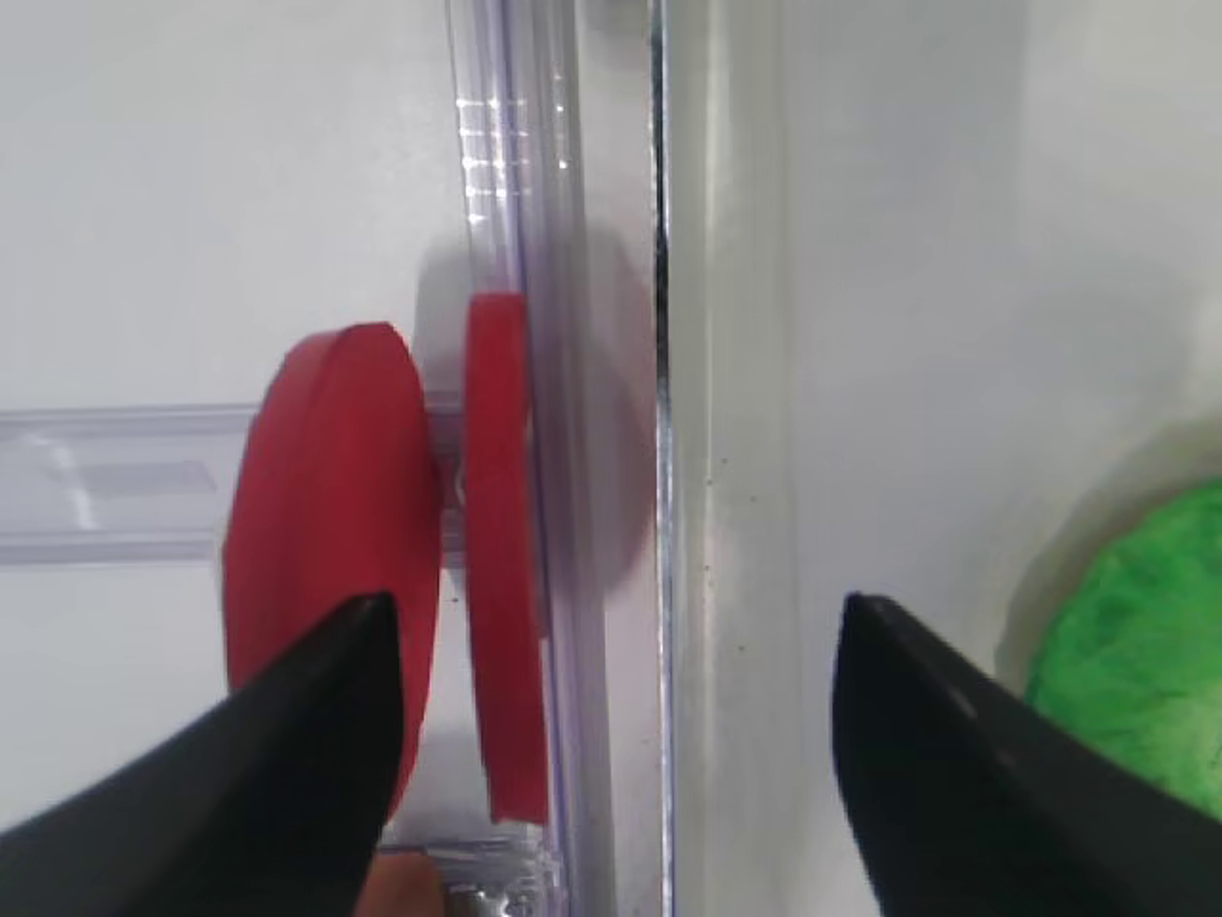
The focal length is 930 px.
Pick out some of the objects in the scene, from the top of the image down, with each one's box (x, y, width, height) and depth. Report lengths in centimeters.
red plastic object: [464, 294, 84, 529], 11.5 cm
red plastic object: [223, 323, 218, 489], 12.8 cm
green round object: [1027, 481, 195, 337], 18.5 cm

